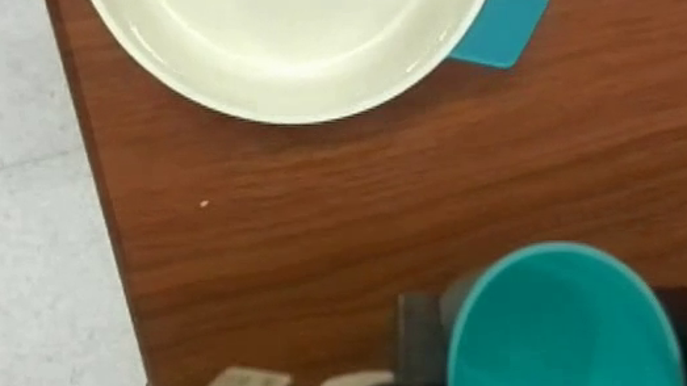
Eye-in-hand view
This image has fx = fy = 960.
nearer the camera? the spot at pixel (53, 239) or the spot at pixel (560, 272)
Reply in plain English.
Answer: The spot at pixel (53, 239) and the spot at pixel (560, 272) differ in depth, and the closer of them is the spot at pixel (560, 272).
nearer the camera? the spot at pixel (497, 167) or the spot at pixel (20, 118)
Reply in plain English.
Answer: The spot at pixel (497, 167) and the spot at pixel (20, 118) differ in depth, and the closer of them is the spot at pixel (497, 167).
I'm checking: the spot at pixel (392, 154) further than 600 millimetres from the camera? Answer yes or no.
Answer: no
